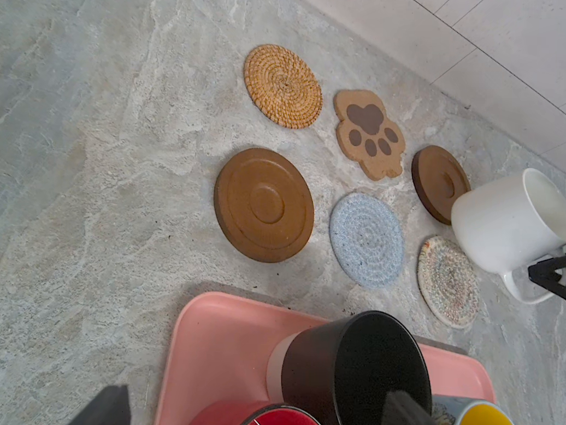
### State whether the cream-white cup near (508, 220) appears left or right of the gripper.
a. right b. left
a

### The cream-white cup near (508, 220) — how far ahead of the fingertips along the approach axis?
a. 0.156m b. 0.811m c. 0.468m d. 0.270m
d

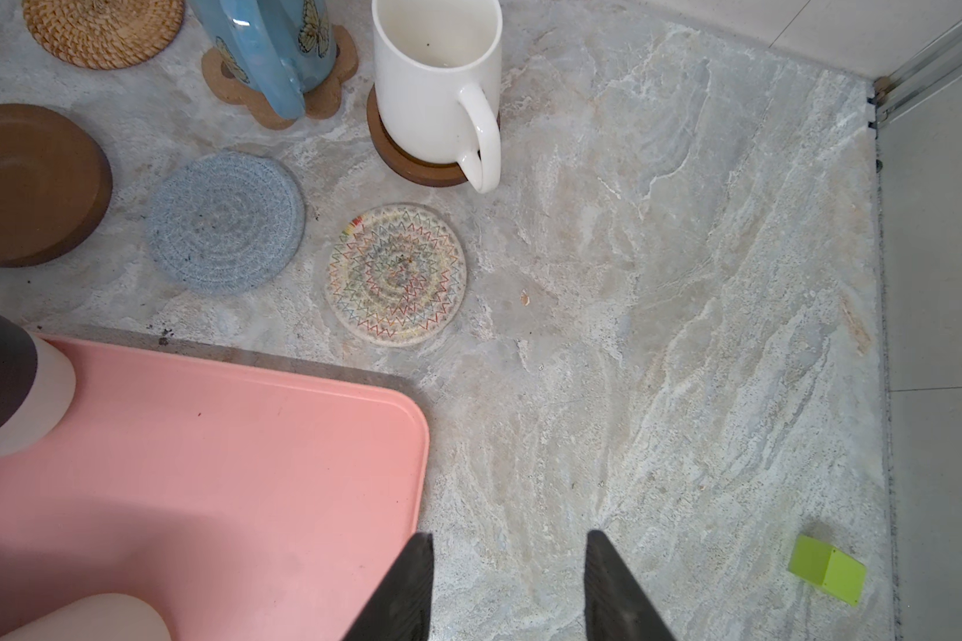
### State whether the paw coaster near (227, 85) appears left or right of the gripper.
a. right b. left
b

### The dark wooden coaster near (408, 164) — how far ahead of the fingertips along the approach axis?
a. 0.497m b. 0.278m
b

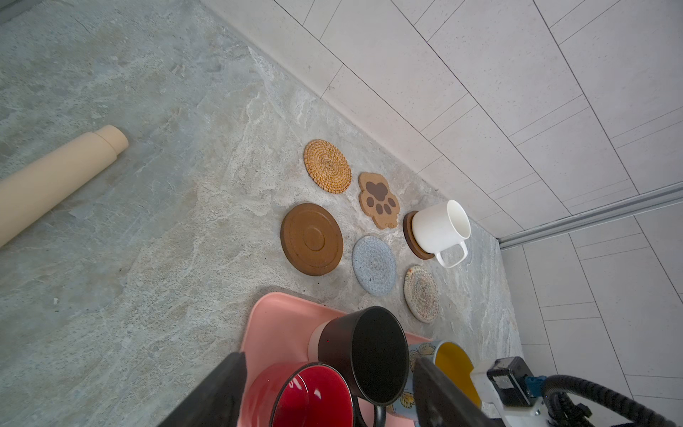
### State whether the beige cylinder near (55, 177) appears left or right of the gripper.
a. left b. right
a

### The beige cylinder near (55, 177) — how far ahead of the fingertips along the approach axis?
a. 0.072m b. 0.016m c. 0.153m d. 0.034m
c

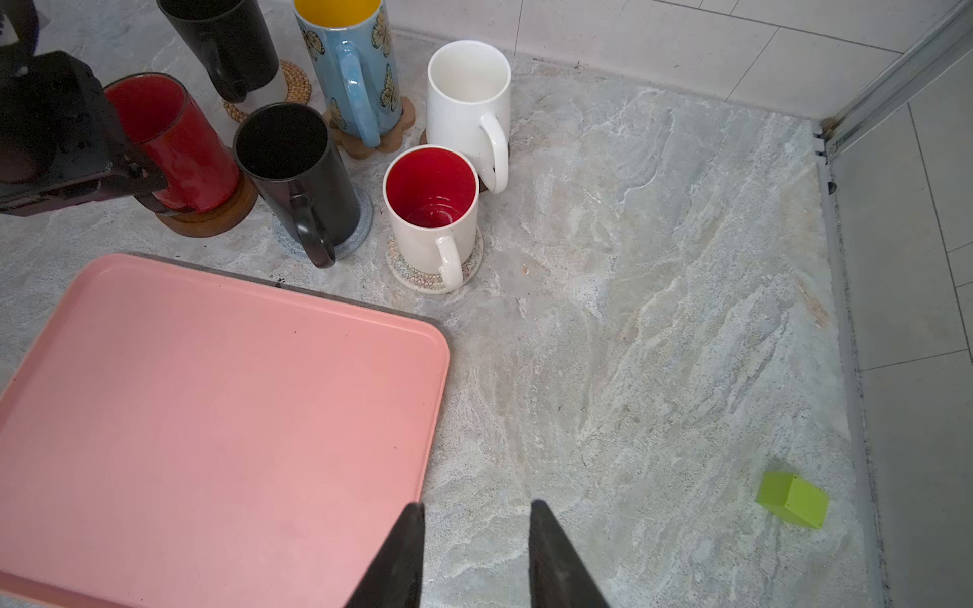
### State whether the green block near (792, 499) appears left or right of the gripper.
a. left b. right
b

### The grey-blue crochet coaster near (363, 221) — how far ahead of the fingertips along the approach axis?
a. 0.562m b. 0.329m
b

